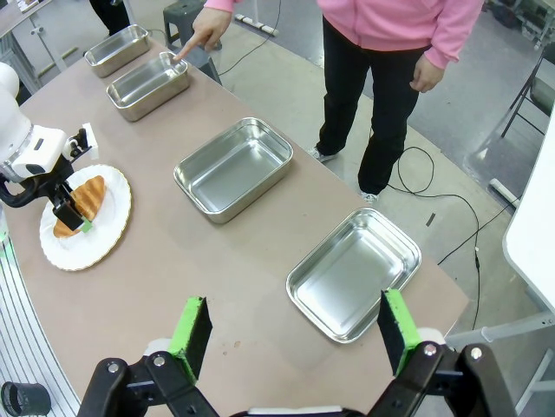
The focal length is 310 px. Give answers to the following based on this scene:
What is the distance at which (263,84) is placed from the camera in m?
1.990

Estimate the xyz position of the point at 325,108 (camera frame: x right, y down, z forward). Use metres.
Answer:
(0.203, -0.455, 1.274)

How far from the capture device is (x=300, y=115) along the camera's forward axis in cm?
184.8

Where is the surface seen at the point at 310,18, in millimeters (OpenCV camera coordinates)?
(280, -1715, 2362)

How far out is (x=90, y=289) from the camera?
0.468 metres

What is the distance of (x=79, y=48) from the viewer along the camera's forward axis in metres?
2.177

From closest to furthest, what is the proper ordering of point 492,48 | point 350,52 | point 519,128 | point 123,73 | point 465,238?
1. point 123,73
2. point 350,52
3. point 465,238
4. point 519,128
5. point 492,48

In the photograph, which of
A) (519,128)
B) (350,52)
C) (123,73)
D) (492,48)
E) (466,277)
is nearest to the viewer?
(123,73)

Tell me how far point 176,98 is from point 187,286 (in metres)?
0.434

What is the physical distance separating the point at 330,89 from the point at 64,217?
1.020 metres

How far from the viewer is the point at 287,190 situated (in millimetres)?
542

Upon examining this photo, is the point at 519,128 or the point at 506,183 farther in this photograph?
the point at 519,128

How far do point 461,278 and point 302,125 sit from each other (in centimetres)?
123.1

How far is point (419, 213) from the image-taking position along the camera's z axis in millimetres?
1514

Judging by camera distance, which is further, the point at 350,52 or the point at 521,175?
the point at 521,175

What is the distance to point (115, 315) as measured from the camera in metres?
0.449

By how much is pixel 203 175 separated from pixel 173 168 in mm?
69

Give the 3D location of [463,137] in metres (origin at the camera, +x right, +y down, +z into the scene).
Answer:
(1.189, -0.494, 1.722)

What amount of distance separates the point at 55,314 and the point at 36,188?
24.0 cm

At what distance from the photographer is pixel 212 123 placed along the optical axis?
24.39 inches

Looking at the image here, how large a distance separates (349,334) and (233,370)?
17.5cm

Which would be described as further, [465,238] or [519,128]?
[519,128]

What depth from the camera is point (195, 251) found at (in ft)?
1.629
